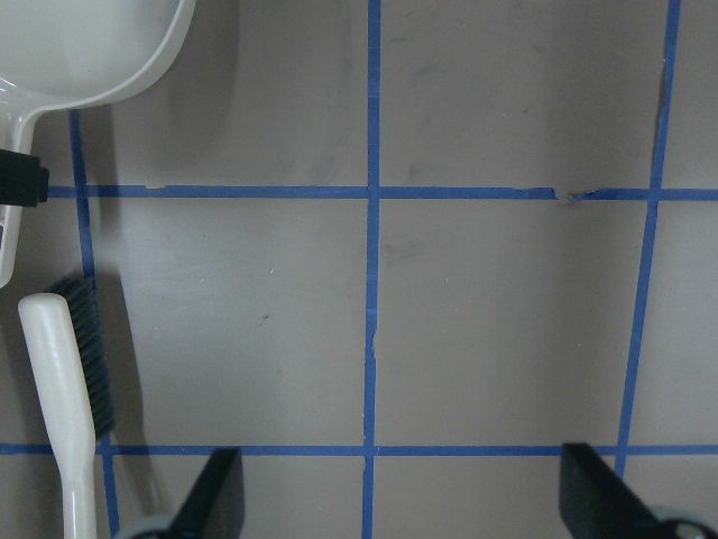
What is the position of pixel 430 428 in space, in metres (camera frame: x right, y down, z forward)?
(0.065, 0.147, 0.487)

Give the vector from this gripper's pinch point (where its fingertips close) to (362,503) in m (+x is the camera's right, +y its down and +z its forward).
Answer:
(-0.010, 0.167, 0.342)

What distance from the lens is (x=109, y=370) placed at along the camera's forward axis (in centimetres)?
47.1

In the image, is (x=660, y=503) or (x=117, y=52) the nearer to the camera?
(x=117, y=52)

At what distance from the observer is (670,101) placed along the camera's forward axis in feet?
1.403

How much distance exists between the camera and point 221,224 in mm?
445

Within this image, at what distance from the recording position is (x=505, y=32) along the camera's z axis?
0.415 m

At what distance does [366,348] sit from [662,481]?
1.046ft

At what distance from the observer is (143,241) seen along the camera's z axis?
44.8 centimetres

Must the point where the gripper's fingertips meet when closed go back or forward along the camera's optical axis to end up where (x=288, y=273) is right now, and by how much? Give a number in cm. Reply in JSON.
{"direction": "forward", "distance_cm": 29.4}

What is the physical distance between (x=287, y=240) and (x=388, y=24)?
193 millimetres

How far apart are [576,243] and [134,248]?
38.2 cm

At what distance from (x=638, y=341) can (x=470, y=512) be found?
0.227 meters

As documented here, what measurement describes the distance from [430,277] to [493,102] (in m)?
0.154

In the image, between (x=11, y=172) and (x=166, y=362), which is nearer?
(x=11, y=172)

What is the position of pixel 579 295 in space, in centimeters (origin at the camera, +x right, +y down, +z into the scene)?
(19.4, 2.2, 46.2)

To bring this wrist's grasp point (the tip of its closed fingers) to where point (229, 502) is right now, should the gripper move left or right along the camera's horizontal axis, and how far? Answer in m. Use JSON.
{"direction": "left", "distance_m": 0.045}

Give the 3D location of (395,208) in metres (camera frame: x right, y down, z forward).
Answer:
(0.030, -0.053, 0.444)

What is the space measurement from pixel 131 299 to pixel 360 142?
24.2 centimetres

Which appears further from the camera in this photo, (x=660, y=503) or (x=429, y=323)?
(x=660, y=503)

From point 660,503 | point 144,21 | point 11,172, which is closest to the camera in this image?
point 11,172

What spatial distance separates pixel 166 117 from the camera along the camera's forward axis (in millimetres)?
426

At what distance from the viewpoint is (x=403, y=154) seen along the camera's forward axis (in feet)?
1.424

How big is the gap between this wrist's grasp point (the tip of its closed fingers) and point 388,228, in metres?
0.302

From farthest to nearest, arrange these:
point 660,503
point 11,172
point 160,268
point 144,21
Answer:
point 660,503 > point 160,268 > point 144,21 > point 11,172

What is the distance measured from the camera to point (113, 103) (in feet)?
1.392

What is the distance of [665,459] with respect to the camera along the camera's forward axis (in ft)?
1.633
